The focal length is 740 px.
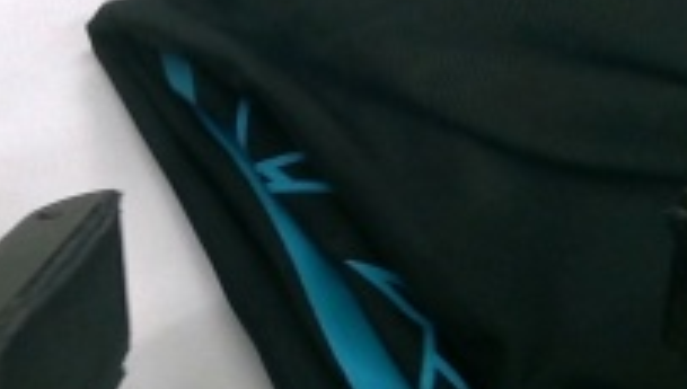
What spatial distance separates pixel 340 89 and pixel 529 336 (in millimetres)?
54

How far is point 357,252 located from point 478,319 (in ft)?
0.07

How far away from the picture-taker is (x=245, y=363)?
13.3 cm

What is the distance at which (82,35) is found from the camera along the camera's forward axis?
0.16 m

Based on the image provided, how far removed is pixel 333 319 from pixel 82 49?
0.08m

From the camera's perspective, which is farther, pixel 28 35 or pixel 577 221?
pixel 28 35

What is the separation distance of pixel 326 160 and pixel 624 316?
55 mm

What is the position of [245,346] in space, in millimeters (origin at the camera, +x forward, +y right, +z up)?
(134, -18, -28)

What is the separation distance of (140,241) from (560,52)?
91mm

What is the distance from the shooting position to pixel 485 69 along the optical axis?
0.469 feet

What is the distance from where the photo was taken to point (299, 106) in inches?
5.01

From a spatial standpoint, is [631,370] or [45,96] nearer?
[631,370]

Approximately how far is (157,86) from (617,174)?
3.55 inches

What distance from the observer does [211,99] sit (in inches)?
5.41

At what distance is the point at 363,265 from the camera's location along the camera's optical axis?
0.12 meters

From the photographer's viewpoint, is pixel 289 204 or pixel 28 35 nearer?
pixel 289 204

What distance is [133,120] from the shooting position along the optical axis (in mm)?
149

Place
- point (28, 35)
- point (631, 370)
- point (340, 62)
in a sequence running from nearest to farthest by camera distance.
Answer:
1. point (631, 370)
2. point (340, 62)
3. point (28, 35)

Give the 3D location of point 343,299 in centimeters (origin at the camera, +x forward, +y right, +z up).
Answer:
(12.4, 0.0, -1.8)

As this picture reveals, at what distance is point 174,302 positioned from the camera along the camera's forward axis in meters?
0.14

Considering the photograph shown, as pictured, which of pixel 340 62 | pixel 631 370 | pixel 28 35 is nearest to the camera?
pixel 631 370

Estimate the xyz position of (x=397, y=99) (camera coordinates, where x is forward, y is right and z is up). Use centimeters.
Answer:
(13.4, 1.0, 1.7)

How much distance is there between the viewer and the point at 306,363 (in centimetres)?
12.7
